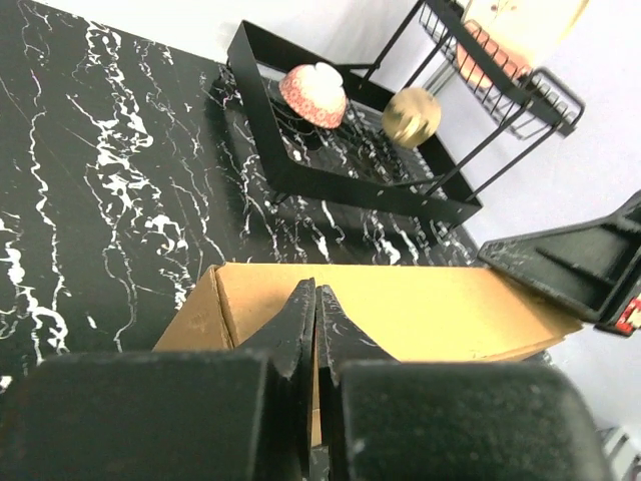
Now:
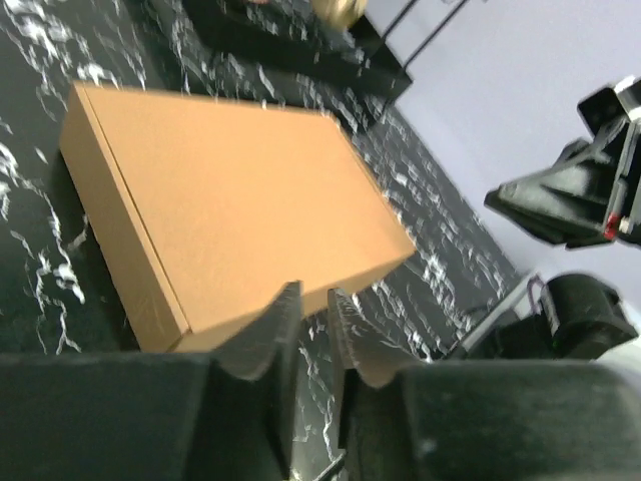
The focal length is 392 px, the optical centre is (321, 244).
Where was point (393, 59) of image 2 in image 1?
[464, 186]
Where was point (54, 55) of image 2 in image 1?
[128, 205]
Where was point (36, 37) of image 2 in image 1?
[116, 188]
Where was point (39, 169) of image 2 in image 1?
[84, 336]
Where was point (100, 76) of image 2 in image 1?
[165, 223]
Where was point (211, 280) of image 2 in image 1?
out of view
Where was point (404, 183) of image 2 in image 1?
hidden
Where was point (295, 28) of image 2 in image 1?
[365, 145]
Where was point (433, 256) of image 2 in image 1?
hidden
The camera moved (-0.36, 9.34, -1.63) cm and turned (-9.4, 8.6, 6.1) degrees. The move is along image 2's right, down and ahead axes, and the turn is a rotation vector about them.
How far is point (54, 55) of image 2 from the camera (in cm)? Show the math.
Same point in image 1: (128, 205)
Lens distortion: small
Without the rotation = (128, 205) rotated by (9.4, -8.6, -6.1) degrees = (34, 158)
Disparity in y = 158 − 55 = 103 px
Pixels from centre = 158 − 244 = -86 px
Depth = (focal length × move down − pixels from centre × move ahead) ÷ disparity = (392 × 9.34 − (-86) × (-1.63)) ÷ 103 = (3661.28 − 140.18) ÷ 103 = 3521.1 ÷ 103 = 34.2 cm
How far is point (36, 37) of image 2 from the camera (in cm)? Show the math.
Same point in image 1: (116, 188)
Lens distortion: small
Without the rotation = (116, 188) rotated by (9.4, -8.6, -6.1) degrees = (15, 140)
Disparity in y = 140 − 37 = 103 px
Pixels from centre = 140 − 244 = -104 px
Depth = (focal length × move down − pixels from centre × move ahead) ÷ disparity = (392 × 9.34 − (-104) × (-1.63)) ÷ 103 = (3661.28 − 169.52) ÷ 103 = 3491.76 ÷ 103 = 33.9 cm
